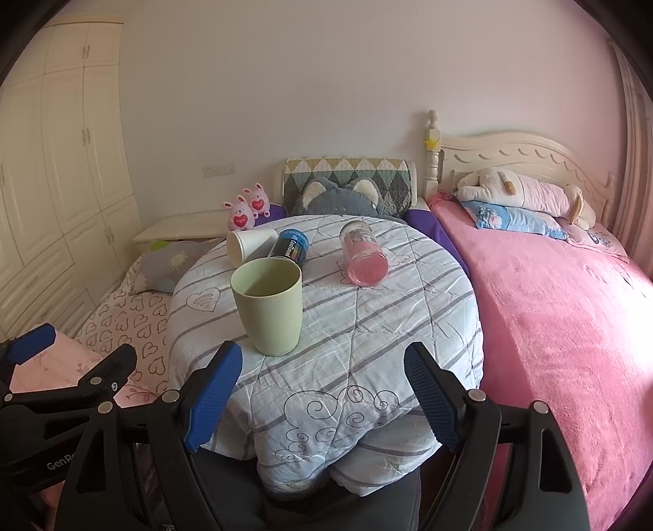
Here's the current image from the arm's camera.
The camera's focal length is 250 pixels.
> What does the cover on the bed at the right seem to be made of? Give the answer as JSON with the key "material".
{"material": "plush fabric"}
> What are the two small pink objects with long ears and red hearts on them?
They are two pink rabbit figures.
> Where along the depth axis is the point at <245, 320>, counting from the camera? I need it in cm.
About 26.8 centimetres
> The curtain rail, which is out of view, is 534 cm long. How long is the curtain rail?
The curtain rail is 534 cm long.
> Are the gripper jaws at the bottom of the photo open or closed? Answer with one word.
Open
